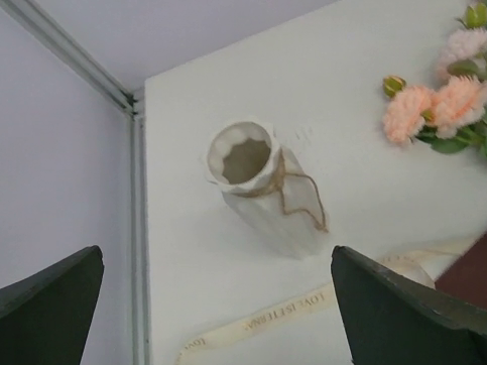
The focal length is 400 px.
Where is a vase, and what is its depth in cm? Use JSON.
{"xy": [261, 180], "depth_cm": 31.9}
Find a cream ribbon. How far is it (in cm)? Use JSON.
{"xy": [404, 262], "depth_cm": 46.7}
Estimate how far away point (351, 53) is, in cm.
59.1
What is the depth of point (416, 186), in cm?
49.1
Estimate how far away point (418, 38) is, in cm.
55.4
